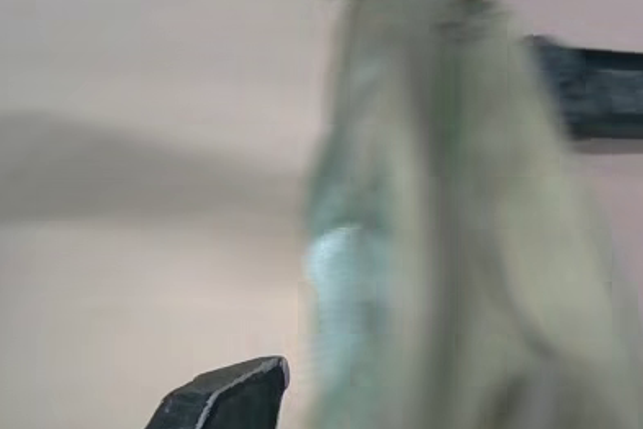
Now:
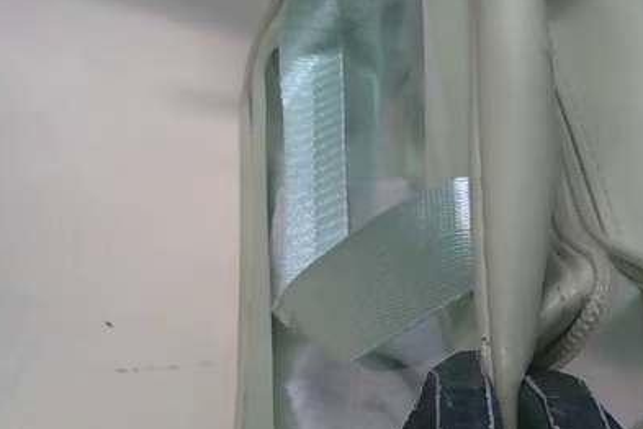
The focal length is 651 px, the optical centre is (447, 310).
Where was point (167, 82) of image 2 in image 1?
[219, 247]
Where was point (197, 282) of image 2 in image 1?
hidden
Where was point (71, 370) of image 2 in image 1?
out of view
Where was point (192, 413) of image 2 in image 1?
out of view
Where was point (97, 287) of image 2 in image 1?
hidden
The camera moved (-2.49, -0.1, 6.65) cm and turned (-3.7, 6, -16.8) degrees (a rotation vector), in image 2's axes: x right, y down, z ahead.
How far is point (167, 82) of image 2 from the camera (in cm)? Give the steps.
Same point in image 1: (219, 247)
Lens distortion: small
With the camera's turn undone = (219, 247) rotated by (3.7, -6, 16.8) degrees = (173, 124)
Disparity in y = 124 − 82 = 42 px
Pixels from centre = 124 − 310 = -186 px
Depth = (focal length × move down − pixels from centre × move ahead) / disparity = (651 × (-0.1) − (-186) × 6.65) / 42 = (-65.1 − (-1236.9)) / 42 = 1171.8 / 42 = 27.9 cm
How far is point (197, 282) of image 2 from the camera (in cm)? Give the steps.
Same point in image 1: hidden, so can't triangulate
Estimated depth ≈ 23.9 cm
